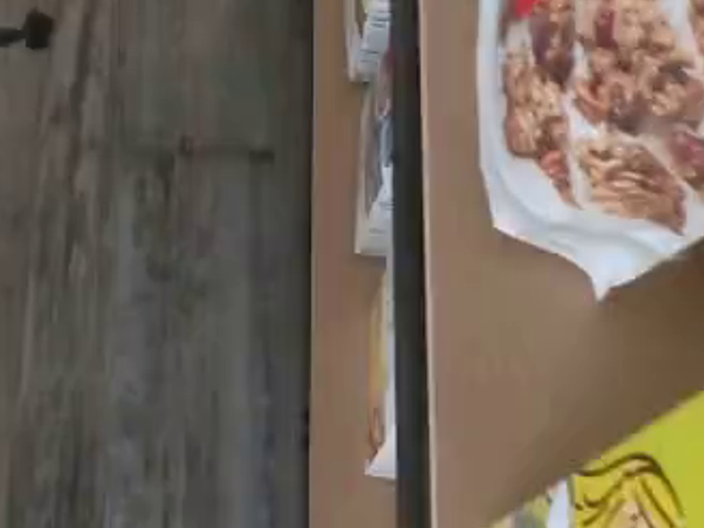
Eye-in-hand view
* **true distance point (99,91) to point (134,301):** 200 millimetres.
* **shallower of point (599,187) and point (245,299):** Point (599,187).
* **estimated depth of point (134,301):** 1089 millimetres.
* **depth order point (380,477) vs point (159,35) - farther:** Point (159,35).
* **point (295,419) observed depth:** 1063 millimetres.
